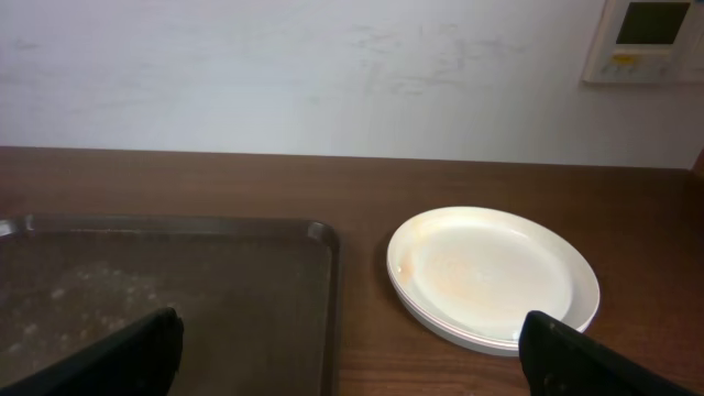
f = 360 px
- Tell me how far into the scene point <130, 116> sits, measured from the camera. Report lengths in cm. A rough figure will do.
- 59 centimeters
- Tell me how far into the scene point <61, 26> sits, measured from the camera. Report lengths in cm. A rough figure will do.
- 53 centimeters
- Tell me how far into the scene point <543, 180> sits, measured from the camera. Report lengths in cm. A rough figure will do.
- 56 centimeters
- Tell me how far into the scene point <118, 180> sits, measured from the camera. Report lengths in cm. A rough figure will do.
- 53 centimeters
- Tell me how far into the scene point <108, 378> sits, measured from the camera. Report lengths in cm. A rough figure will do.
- 7 centimeters
